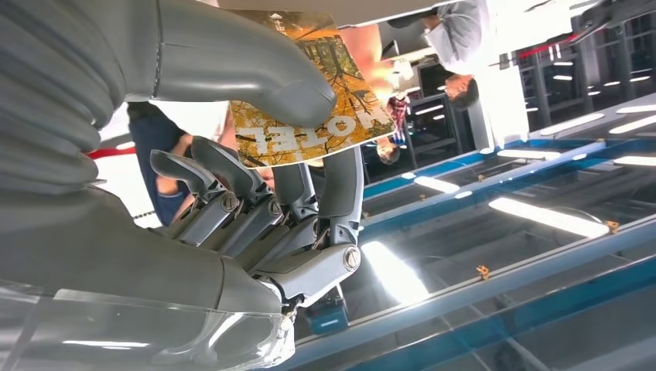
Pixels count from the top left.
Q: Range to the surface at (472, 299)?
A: About 3.11 meters.
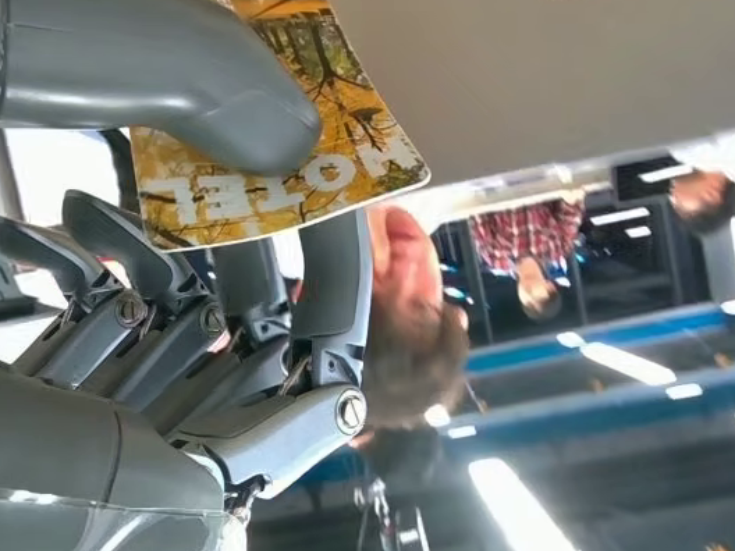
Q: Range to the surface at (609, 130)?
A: About 0.46 meters.
